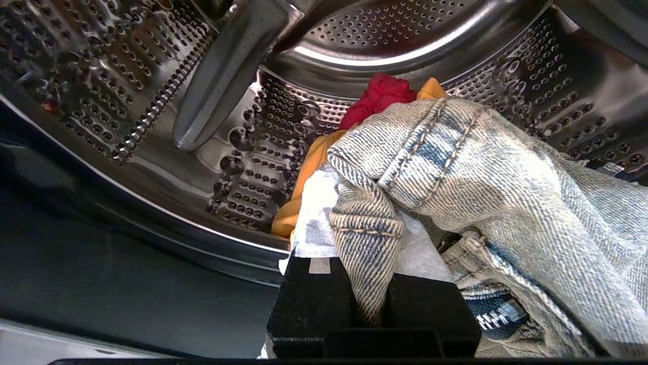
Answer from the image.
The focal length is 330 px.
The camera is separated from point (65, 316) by 19.3 cm.
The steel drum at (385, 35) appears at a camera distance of 59.0 cm.
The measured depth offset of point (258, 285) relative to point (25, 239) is 6.4 cm.
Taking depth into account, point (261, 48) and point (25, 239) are 46.4 cm apart.
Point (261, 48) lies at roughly 56.5 cm from the camera.
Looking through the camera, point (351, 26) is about 59.2 cm away.
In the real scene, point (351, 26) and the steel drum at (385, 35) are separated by 6.3 cm, point to point.
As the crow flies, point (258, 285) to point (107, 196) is 12.9 cm.
